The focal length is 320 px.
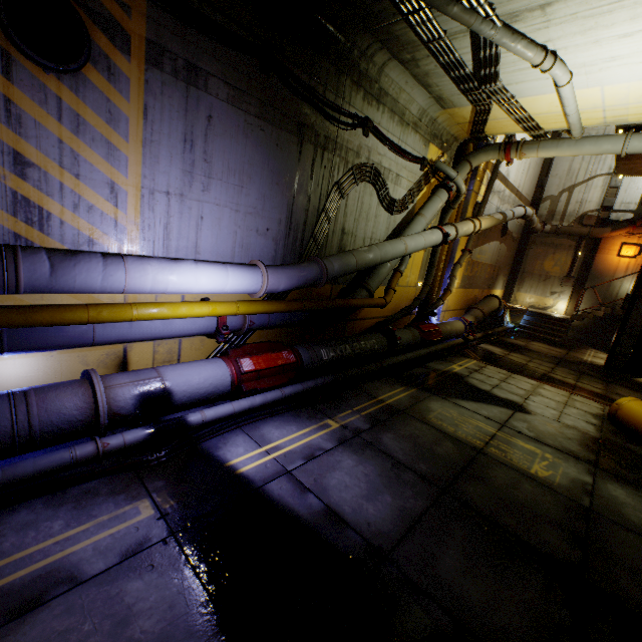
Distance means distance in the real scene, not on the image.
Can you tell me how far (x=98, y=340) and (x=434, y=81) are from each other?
905 centimetres

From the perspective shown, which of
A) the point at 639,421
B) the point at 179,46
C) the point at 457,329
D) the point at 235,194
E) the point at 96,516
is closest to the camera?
the point at 96,516

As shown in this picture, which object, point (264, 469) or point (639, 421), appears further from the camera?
point (639, 421)

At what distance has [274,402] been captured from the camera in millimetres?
5574

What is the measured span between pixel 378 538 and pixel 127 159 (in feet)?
19.0

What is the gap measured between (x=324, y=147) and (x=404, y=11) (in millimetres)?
2542

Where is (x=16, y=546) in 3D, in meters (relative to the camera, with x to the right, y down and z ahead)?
(-2.65, 1.96, 2.79)

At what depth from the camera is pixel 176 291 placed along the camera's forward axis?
434cm

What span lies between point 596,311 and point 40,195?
71.0 ft

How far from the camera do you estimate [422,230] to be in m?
9.58

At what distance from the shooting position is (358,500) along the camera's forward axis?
3953 millimetres

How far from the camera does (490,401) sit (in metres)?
7.62

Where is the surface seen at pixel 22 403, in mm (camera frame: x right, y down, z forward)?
(-3276, 908, 3523)

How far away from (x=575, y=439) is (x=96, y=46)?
33.1 ft

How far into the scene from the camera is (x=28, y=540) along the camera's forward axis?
286cm

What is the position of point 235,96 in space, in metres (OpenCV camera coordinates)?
(-1.42, -3.71, 5.31)

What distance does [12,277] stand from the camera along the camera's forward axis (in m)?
3.10

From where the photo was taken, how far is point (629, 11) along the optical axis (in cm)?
495

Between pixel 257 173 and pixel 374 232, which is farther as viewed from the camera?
pixel 374 232

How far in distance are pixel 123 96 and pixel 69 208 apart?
65.0 inches

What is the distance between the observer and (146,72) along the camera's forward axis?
4.38 meters

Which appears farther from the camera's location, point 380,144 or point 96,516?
point 380,144

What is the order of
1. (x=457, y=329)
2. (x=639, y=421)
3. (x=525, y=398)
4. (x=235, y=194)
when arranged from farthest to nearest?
(x=457, y=329) → (x=525, y=398) → (x=639, y=421) → (x=235, y=194)
